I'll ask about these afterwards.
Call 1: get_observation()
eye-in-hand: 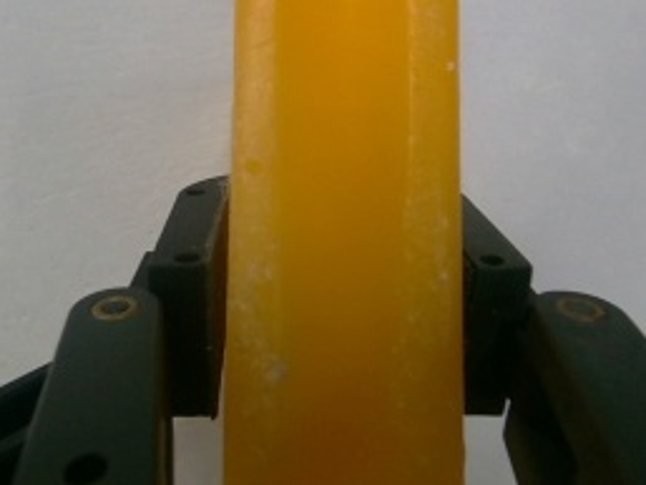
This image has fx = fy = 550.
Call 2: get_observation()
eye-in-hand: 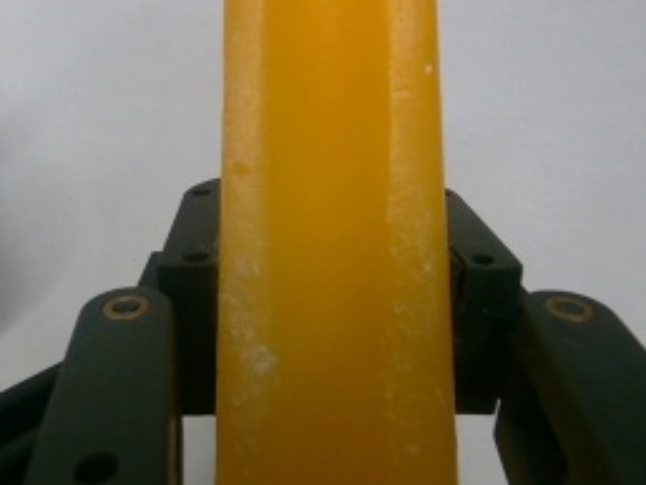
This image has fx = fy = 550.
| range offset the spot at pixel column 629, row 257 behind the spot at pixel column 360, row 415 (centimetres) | 15.9 |
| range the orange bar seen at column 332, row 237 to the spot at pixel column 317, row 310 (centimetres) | 1.0 |
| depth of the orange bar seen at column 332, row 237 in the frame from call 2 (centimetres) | 7.5 |
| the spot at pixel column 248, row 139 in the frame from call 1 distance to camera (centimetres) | 7.8 |
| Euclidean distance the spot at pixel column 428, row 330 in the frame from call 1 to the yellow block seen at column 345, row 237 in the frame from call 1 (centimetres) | 1.7 |
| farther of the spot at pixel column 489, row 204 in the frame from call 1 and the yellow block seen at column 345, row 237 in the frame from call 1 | spot at pixel column 489, row 204 in the frame from call 1 |
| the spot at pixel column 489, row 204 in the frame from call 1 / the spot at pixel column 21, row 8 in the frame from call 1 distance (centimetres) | 13.0 |
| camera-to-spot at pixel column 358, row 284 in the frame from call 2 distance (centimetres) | 7.4 |
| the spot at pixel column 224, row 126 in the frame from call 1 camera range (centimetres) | 13.7 |
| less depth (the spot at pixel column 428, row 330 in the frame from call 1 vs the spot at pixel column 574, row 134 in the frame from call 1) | spot at pixel column 428, row 330 in the frame from call 1 |
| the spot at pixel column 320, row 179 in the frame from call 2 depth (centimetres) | 7.6 |
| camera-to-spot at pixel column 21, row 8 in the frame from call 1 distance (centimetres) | 13.1 |
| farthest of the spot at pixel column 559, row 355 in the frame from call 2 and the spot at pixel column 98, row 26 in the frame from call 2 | spot at pixel column 98, row 26 in the frame from call 2 |
